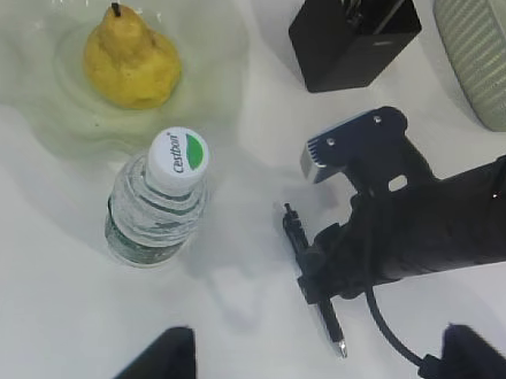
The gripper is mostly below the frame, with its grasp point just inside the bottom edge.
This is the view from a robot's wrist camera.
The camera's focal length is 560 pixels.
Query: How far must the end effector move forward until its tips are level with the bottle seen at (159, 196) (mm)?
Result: About 210mm.
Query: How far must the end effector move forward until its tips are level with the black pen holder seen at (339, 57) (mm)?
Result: About 428mm.
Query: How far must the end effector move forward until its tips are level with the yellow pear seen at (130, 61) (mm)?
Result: About 348mm.
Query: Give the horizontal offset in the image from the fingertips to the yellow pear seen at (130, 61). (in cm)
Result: Approximately 14.2cm to the left.
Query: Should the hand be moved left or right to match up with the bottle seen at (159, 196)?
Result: Left, no doubt.
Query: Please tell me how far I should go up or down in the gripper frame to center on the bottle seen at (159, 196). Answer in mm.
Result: The gripper should go 34mm down.
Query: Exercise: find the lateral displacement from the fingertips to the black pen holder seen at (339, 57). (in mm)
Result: My estimate is 22mm to the right.
